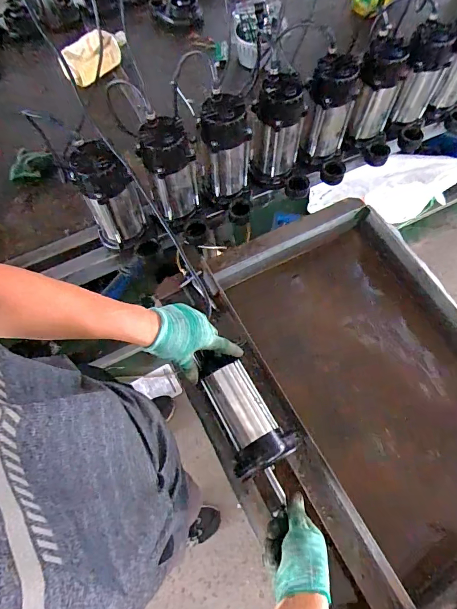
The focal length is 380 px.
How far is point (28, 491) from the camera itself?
0.276 meters

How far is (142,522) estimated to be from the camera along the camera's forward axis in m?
0.405

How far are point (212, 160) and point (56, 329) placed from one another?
45.9 centimetres

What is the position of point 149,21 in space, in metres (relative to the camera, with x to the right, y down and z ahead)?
(-0.258, -0.923, 1.226)

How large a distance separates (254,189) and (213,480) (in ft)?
3.396

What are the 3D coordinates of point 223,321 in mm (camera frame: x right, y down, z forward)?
(-10, 36, 789)

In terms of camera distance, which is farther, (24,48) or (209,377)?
(24,48)

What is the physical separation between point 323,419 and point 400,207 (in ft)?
2.844

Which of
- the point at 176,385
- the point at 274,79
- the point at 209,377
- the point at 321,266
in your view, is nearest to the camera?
the point at 209,377

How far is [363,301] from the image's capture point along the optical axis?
3.134ft

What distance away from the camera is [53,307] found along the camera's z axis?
0.485 metres

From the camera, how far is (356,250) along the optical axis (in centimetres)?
96.0

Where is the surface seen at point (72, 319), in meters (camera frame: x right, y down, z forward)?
(-0.209, 0.020, 0.502)

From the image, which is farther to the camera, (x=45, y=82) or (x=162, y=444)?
(x=45, y=82)

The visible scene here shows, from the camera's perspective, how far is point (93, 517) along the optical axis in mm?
341

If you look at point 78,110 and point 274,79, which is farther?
point 78,110

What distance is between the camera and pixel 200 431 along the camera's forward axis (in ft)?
4.699

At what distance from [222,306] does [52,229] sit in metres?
0.460

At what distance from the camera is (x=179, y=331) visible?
583 mm

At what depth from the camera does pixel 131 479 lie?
0.432 m

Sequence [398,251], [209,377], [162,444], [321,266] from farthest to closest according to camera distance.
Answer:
[321,266] > [398,251] > [209,377] > [162,444]

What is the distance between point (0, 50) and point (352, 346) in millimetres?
1263

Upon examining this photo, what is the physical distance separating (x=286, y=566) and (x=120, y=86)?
1.173 m
